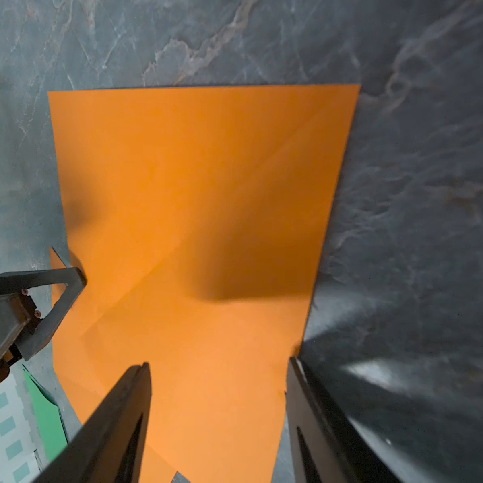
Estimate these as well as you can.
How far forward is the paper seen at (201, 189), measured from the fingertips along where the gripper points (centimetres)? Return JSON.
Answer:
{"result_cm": 4.1}
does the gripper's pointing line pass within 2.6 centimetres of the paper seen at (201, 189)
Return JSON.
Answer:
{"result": false}
